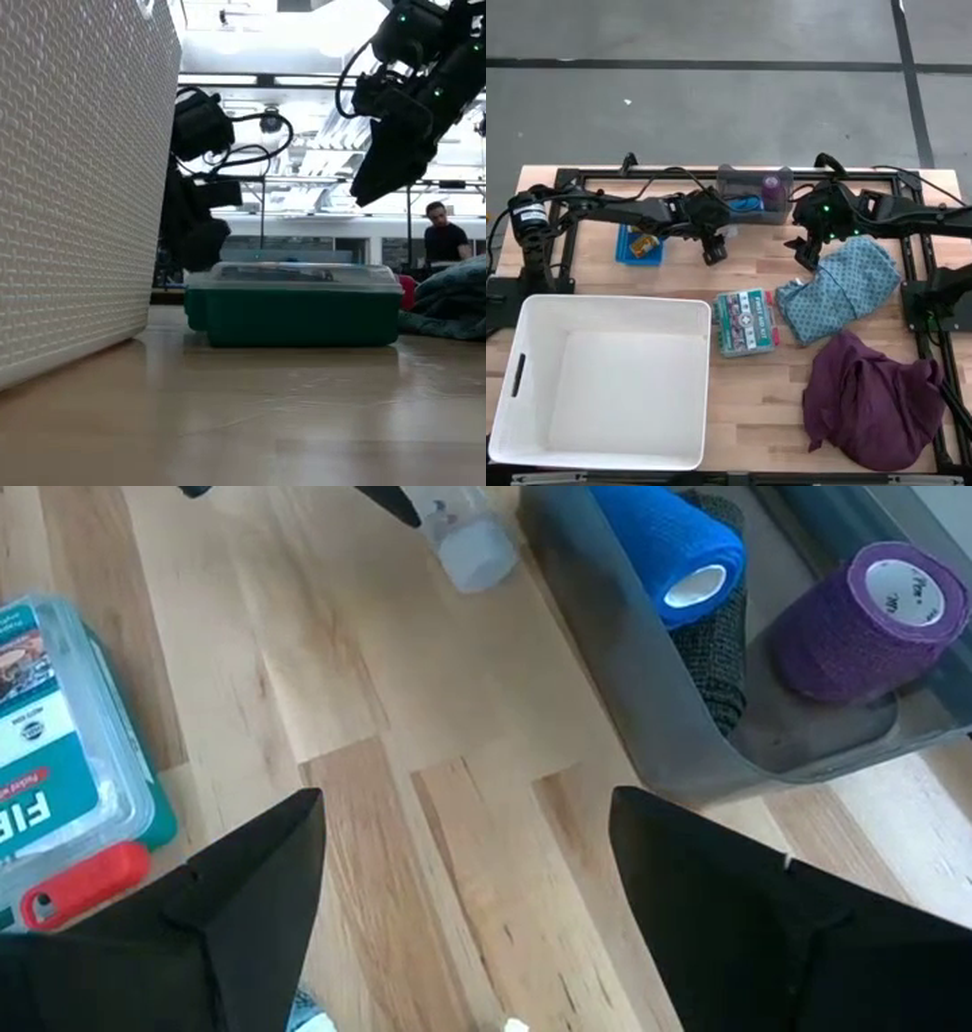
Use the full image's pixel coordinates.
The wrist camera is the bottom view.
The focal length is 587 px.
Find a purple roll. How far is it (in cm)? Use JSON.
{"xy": [872, 619], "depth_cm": 21.1}
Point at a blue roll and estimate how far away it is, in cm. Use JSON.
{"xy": [657, 533], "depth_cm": 20.7}
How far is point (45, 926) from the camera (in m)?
0.198
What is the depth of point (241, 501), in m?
0.309
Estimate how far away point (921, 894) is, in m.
0.230
